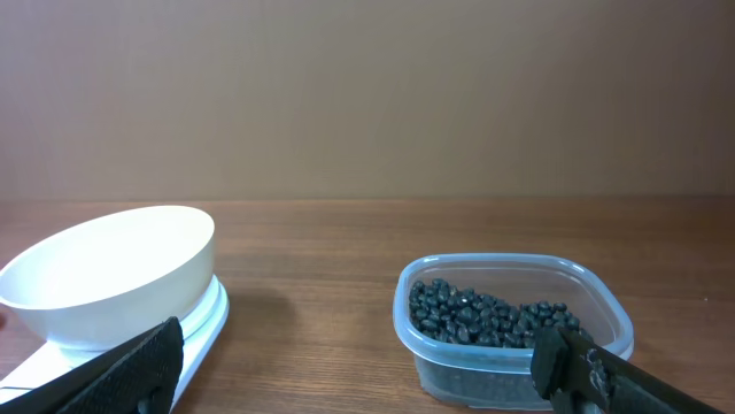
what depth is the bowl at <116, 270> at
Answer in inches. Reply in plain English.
From the lens, the bowl at <116, 270> is about 14.6 in away.
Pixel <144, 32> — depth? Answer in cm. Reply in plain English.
Relative to the camera, pixel <144, 32> sits at a depth of 57.1 cm.
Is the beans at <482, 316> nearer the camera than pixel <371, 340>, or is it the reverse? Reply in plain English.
Between the beans at <482, 316> and pixel <371, 340>, the lens is nearest to the beans at <482, 316>.
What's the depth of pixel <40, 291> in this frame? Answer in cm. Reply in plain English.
In camera coordinates, pixel <40, 291> has a depth of 31.5 cm.
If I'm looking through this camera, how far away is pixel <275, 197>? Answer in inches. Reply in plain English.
The range from the camera to pixel <275, 197> is 26.2 in.
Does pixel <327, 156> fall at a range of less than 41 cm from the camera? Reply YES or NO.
NO
